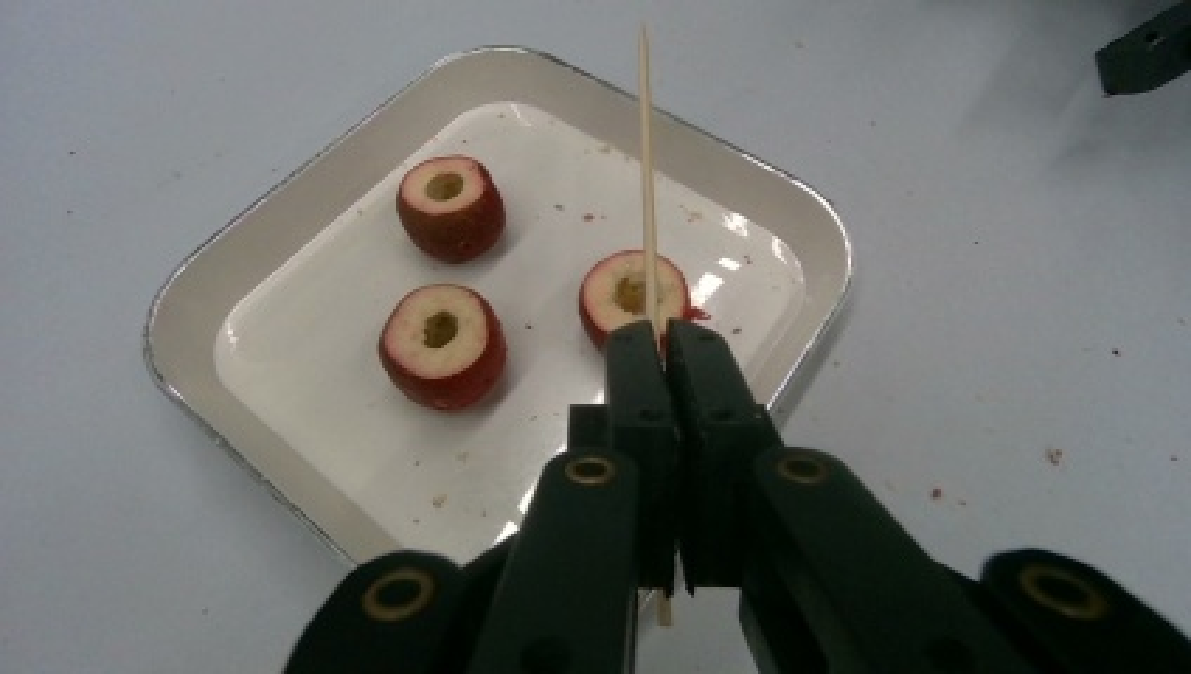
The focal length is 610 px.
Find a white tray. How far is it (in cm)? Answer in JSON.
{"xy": [403, 476], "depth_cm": 15.3}
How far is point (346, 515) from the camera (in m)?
0.146
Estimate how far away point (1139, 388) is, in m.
0.164
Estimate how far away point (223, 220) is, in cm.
19.6
